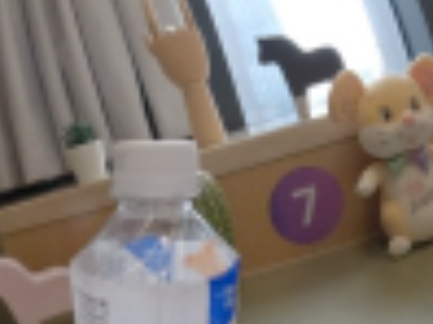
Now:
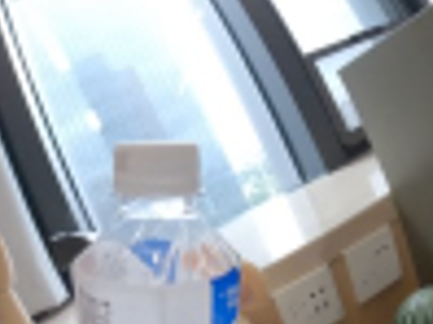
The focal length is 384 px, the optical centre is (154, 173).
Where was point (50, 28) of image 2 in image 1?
out of view
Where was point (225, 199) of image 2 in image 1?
hidden
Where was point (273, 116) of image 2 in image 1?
[397, 18]
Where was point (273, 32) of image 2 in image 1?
out of view
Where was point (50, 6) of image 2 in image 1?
out of view
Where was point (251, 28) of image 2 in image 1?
out of view
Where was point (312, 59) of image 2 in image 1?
out of view
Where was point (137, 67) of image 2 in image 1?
out of view
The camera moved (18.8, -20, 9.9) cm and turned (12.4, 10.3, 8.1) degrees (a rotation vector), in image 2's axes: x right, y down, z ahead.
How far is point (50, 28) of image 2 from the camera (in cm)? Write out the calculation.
Match in image 1: out of view, so can't triangulate
Depth by eye ≈ 115.9 cm
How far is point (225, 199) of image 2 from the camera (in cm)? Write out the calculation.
Match in image 1: hidden, so can't triangulate
Depth by eye ≈ 115.7 cm
